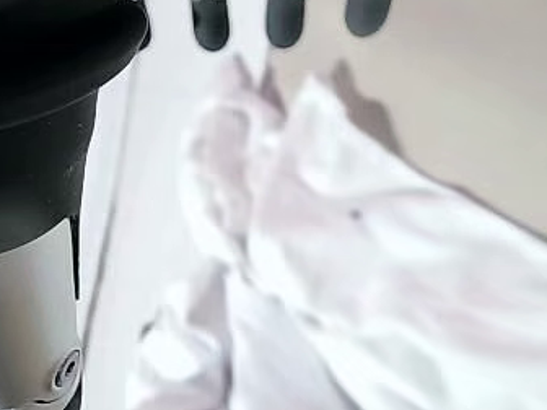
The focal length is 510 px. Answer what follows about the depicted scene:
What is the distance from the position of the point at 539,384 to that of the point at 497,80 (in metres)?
0.141

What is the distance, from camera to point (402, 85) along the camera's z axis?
316 mm

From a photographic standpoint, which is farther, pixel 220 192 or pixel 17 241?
pixel 220 192

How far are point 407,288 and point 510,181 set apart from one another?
3.00 inches

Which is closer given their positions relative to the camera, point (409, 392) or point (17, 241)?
point (17, 241)

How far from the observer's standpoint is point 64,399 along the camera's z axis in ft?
0.337

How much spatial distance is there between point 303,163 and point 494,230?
0.459 ft

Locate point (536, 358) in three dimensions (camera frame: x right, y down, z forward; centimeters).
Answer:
(10.7, 6.3, 23.3)

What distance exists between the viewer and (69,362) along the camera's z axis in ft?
0.324

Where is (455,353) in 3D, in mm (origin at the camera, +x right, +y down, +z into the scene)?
(85, 70, 261)

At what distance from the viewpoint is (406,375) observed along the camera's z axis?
0.282 m

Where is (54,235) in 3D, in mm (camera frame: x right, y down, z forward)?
(-35, 5, 78)

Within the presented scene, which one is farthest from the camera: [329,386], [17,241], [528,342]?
[329,386]

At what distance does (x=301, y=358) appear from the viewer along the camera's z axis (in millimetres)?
331

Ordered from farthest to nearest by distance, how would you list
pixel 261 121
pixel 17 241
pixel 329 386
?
pixel 261 121 → pixel 329 386 → pixel 17 241

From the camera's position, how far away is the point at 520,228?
251mm

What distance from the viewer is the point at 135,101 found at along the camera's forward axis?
71.3 centimetres

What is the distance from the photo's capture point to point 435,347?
0.271m

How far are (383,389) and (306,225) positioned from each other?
0.336 ft

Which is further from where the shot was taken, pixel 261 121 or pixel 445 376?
pixel 261 121

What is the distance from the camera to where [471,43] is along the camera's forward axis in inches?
11.17

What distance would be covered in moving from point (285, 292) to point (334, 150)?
98 mm

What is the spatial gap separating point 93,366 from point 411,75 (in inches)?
22.80
